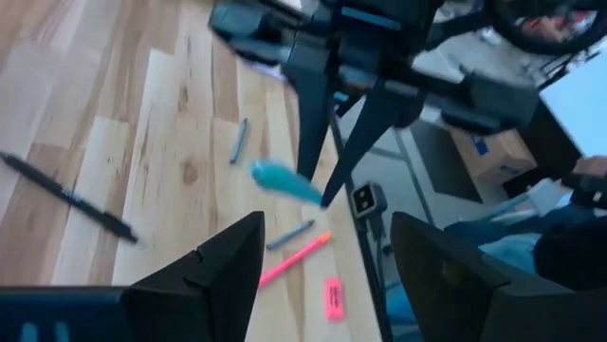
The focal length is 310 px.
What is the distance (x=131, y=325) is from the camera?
0.04 meters

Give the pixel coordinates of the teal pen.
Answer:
[285, 180]

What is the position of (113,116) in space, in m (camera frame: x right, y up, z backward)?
(-0.228, 0.068, -0.362)

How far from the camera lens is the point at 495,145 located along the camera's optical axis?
8.600ft

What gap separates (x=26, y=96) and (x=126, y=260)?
0.21 meters

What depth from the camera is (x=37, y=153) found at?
30.0 cm

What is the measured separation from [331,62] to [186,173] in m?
0.26

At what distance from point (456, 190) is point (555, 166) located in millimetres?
922

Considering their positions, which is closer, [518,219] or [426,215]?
[518,219]

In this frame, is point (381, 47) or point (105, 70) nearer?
point (381, 47)

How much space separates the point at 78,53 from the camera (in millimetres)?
379

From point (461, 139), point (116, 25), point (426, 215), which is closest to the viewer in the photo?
point (116, 25)

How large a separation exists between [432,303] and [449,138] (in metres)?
3.18

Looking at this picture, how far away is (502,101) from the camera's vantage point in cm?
15.5

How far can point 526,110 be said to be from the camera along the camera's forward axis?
0.497 ft

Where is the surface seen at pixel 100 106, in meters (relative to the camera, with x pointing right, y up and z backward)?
(-0.243, 0.079, -0.360)

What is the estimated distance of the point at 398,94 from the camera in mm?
171

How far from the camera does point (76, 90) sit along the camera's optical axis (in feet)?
1.16
